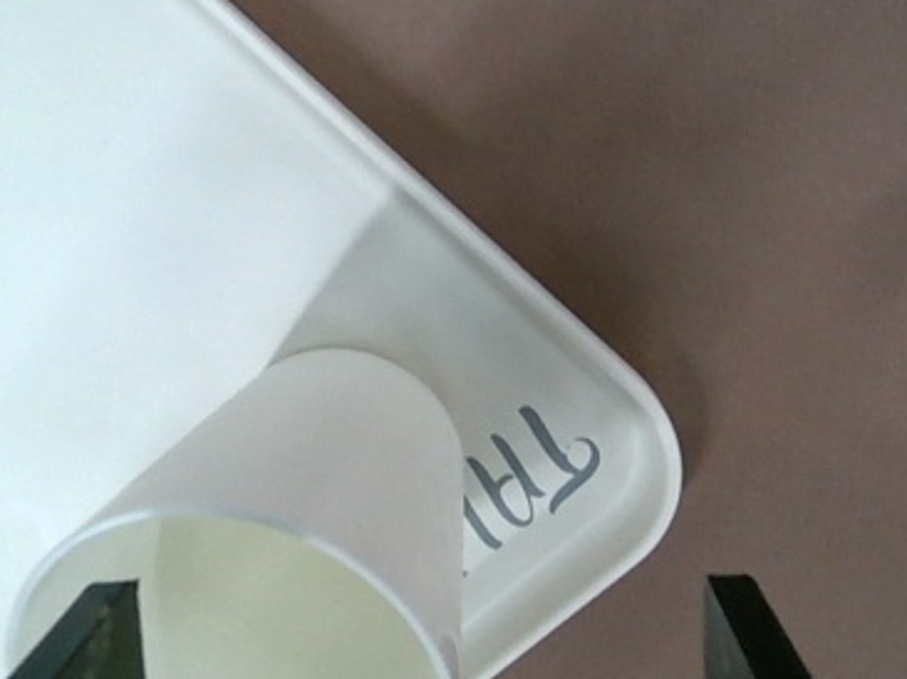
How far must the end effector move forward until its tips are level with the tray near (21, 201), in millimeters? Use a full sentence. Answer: The approach depth from the fingertips to the tray is about 70 mm.
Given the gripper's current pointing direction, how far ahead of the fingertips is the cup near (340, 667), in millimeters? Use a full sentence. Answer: The axial distance from the jaws to the cup is 19 mm.
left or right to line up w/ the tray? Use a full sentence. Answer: In the photo, the tray is found to the left of the gripper.
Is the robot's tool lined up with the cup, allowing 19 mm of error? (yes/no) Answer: no
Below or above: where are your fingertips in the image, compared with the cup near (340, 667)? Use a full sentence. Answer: In the image, the fingertips are above the cup near (340, 667).
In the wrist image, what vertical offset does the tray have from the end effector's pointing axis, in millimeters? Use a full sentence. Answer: The up/down move of the end effector in its own frame that lines it up with the tray is 62 mm up.
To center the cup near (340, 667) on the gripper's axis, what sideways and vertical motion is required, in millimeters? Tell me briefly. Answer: Move the gripper 17 mm left and 25 mm down.
